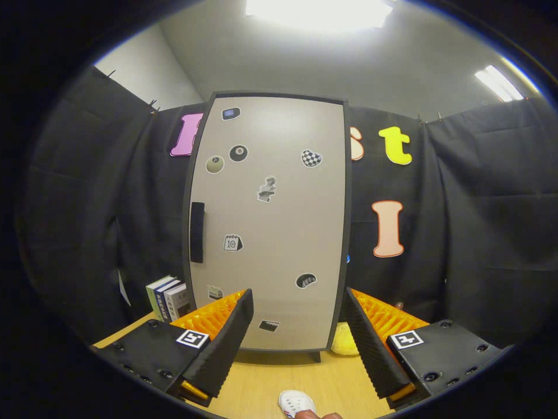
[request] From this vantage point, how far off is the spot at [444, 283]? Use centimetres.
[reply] around 58.6 centimeters
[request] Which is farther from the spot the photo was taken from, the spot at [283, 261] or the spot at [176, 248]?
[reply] the spot at [176, 248]
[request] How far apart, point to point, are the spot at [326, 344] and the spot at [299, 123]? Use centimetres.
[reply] around 68.8 centimeters
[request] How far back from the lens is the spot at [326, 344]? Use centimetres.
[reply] around 39.8 centimeters
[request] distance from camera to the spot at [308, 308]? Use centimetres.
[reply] around 40.3 centimeters
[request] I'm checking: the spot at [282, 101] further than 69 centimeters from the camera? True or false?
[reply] false
